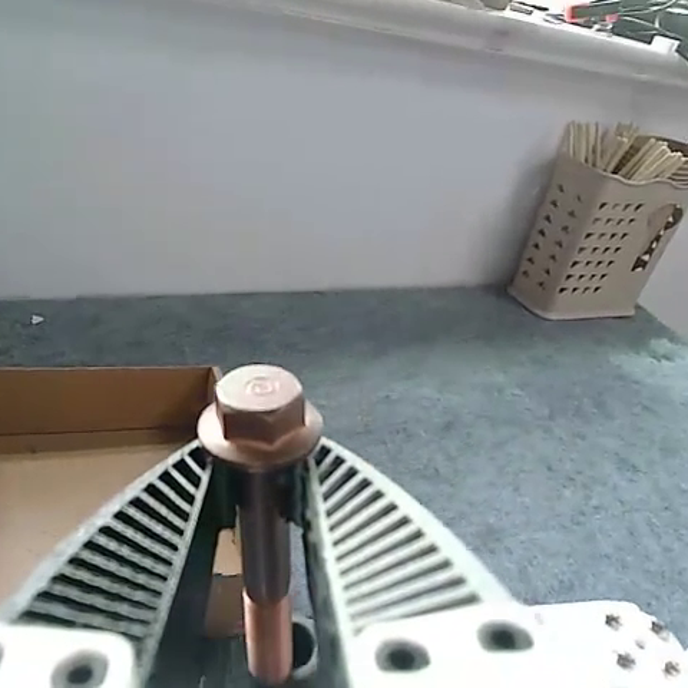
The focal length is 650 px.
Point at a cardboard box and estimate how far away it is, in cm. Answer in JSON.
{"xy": [39, 445], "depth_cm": 39.0}
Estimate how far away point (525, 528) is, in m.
0.415
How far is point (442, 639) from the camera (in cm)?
7.4
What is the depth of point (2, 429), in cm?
38.6
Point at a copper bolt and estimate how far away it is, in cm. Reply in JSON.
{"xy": [261, 429], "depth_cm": 11.4}
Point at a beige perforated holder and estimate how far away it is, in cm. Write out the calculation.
Pixel: (602, 232)
Opposite edges: (572, 318), (625, 181)
Size in the image = √((625 − 572)² + (318 − 181)²) = 147 px
Physical size ≈ 15.6 cm
Distance from the camera = focal length × physical size ÷ size in the image = 650 × 15.6 ÷ 147 = 69.0 cm
